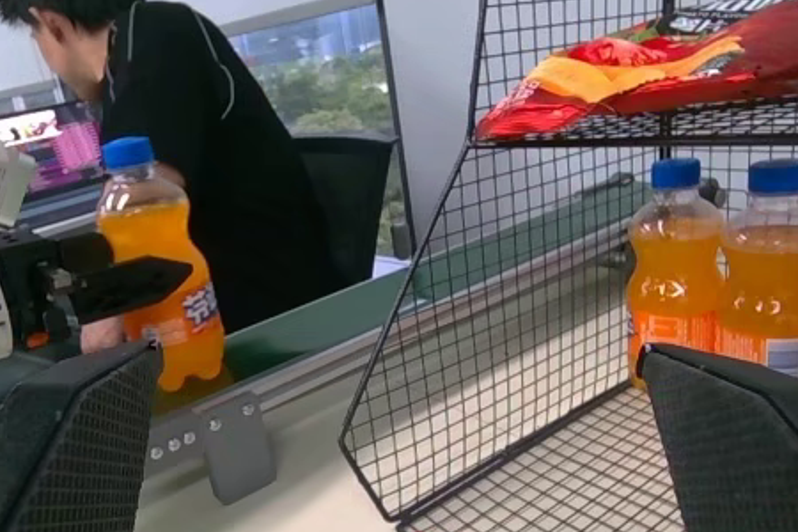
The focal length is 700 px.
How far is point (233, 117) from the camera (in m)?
0.963
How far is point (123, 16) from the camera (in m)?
0.933
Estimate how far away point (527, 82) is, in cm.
33.9
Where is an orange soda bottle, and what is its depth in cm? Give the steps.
Position in the image: (676, 231)
Opposite edges: (633, 272), (719, 272)
Span in the image = 719 - 633 = 86 px
Physical span ≈ 5.2 cm
Depth = focal length × physical span / span in the image = 700 × 5.2 / 86 = 42.3 cm
